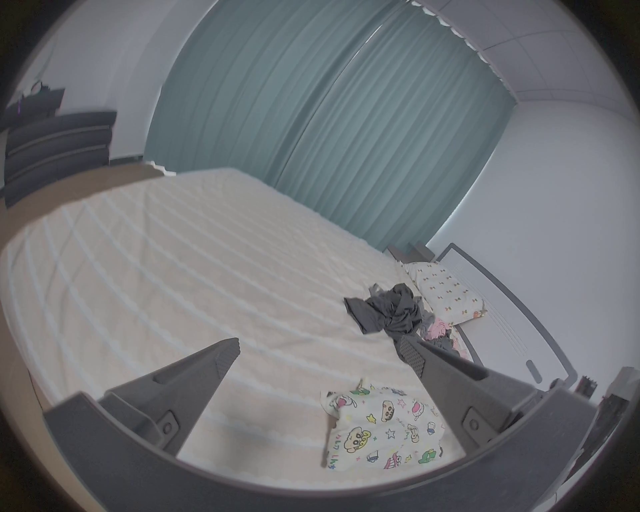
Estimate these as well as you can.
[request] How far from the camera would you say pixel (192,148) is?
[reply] 129.4 centimeters
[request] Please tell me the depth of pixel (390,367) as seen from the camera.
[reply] 43.4 centimeters
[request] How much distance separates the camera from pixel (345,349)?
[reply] 41.5 centimeters
